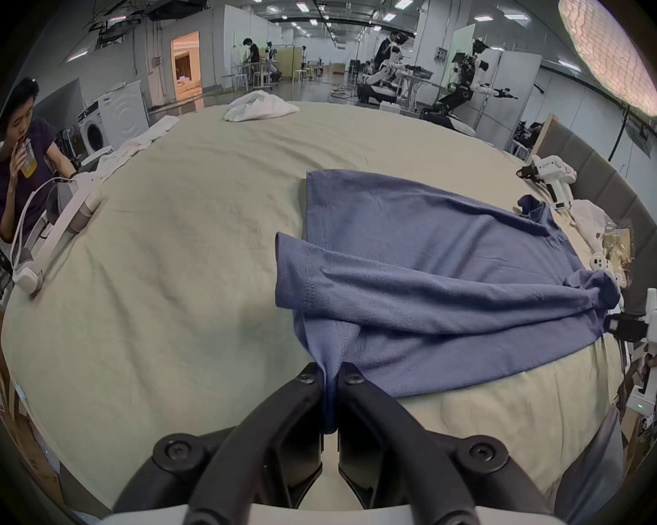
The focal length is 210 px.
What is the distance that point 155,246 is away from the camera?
0.203m

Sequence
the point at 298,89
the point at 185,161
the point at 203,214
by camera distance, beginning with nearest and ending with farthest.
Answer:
the point at 203,214 → the point at 185,161 → the point at 298,89

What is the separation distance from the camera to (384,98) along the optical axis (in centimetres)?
283.3

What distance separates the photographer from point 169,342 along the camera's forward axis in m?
0.142

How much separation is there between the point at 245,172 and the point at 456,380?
379mm

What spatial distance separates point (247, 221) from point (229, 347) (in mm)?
145

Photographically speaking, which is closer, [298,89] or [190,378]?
[190,378]

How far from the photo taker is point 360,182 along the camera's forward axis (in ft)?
0.895

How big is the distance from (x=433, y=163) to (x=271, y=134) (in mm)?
369

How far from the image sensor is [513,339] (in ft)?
0.528

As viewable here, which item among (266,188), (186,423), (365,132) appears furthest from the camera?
(365,132)

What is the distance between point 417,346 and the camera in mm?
155

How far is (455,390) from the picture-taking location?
0.138m

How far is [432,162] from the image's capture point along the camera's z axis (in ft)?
1.345

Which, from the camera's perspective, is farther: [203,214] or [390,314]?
[203,214]

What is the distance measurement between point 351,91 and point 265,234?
4992 millimetres

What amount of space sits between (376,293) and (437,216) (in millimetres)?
171

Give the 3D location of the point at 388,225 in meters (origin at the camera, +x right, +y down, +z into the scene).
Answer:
(0.068, -0.043, 0.235)

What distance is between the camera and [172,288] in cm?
17.4

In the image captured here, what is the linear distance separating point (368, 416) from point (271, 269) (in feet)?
0.523

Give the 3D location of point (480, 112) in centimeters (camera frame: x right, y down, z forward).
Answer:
(233.0, -237.5, 219.2)

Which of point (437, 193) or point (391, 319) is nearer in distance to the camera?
point (391, 319)

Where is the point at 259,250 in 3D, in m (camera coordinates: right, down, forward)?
(-0.071, -0.012, 0.210)
